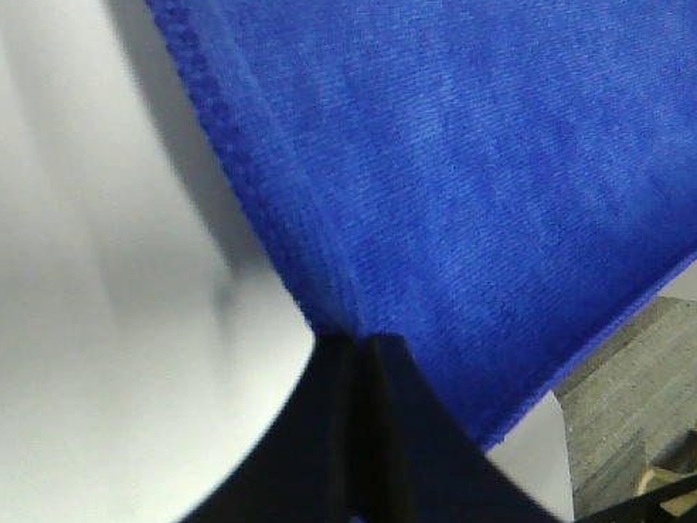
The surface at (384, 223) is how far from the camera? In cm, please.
about 15.8 cm
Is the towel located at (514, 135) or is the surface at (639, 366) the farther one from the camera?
the surface at (639, 366)
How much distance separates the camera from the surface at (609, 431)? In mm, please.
about 1690 mm
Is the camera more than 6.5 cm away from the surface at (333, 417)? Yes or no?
yes
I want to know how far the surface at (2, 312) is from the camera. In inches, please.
about 5.0 in
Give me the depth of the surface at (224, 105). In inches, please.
about 5.4 in
